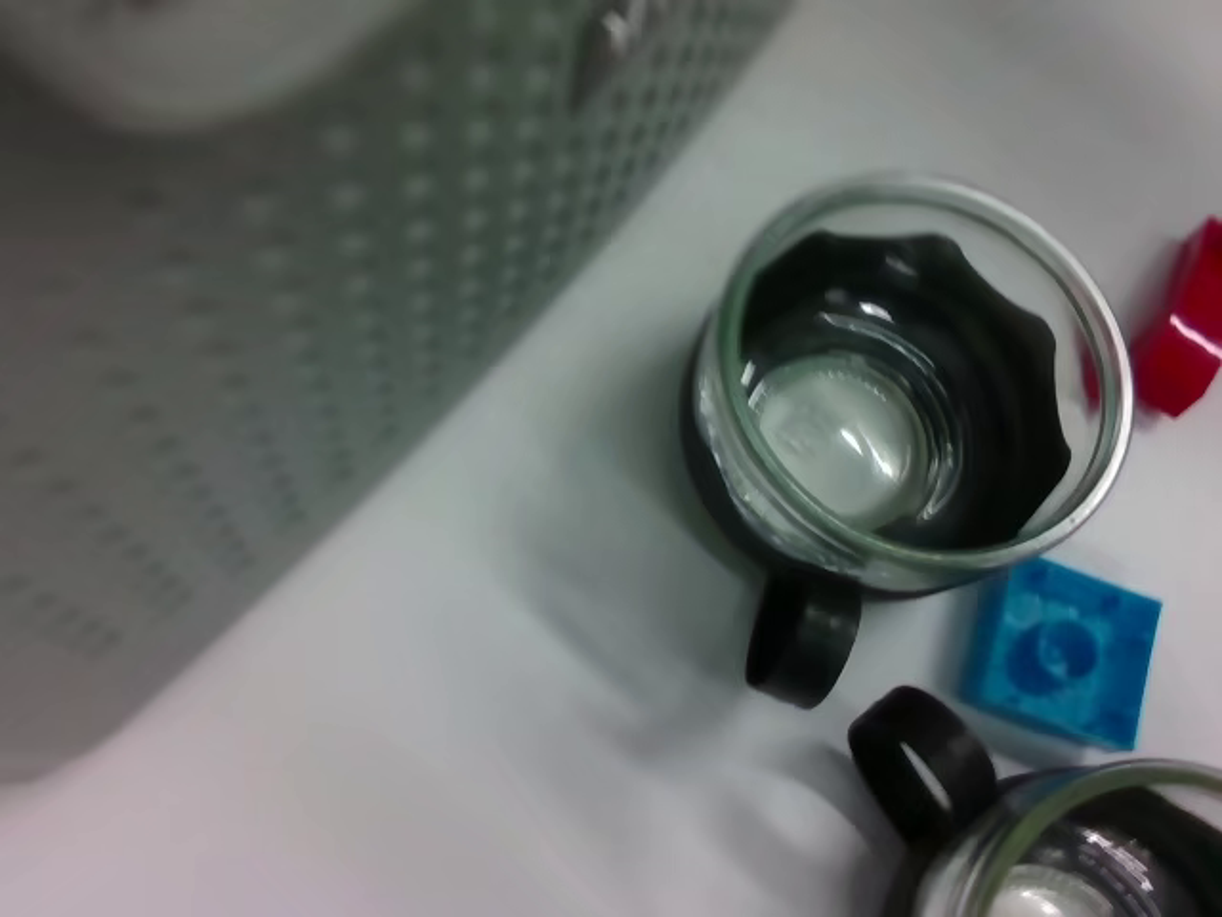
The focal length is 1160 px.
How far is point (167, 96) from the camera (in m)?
0.09
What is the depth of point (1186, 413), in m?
0.27
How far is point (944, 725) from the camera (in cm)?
20.3
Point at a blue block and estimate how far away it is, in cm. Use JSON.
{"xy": [1064, 652], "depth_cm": 23.4}
